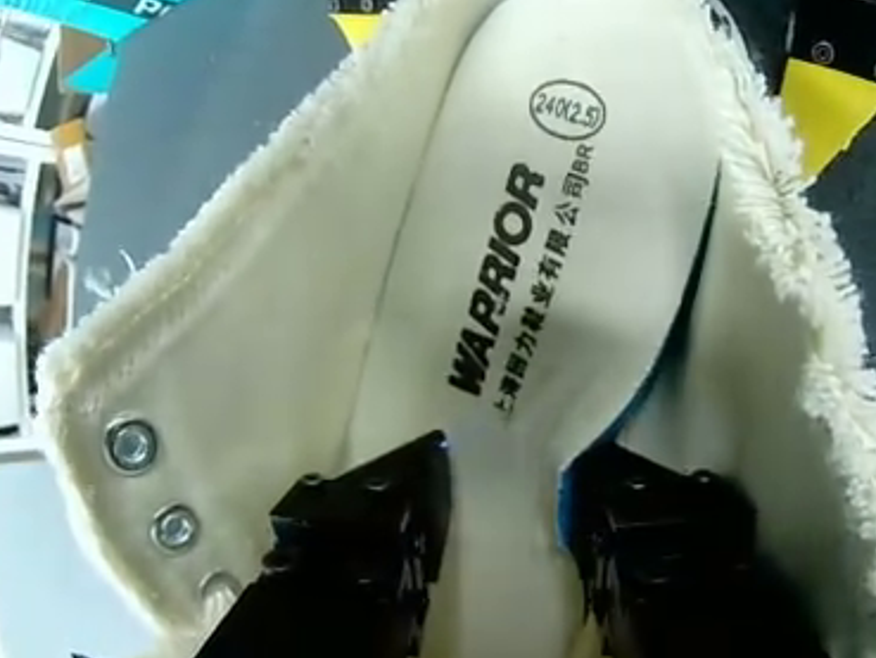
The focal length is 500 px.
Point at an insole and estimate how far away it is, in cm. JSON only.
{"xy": [556, 210], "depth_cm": 9.2}
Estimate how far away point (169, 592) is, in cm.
6.1
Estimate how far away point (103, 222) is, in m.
0.282
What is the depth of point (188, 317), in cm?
6.4
